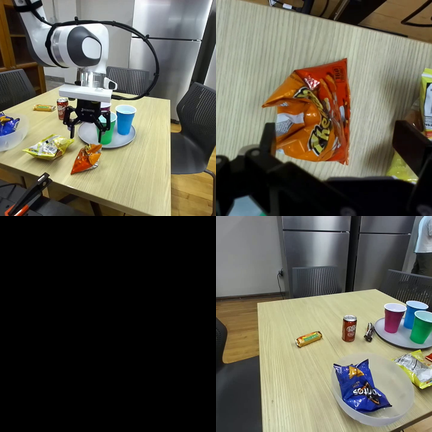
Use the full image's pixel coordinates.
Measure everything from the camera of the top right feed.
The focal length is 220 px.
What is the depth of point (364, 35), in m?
0.249
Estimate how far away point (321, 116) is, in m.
0.200
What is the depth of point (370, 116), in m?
0.260
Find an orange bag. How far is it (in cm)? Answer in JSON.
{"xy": [315, 116], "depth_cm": 20.0}
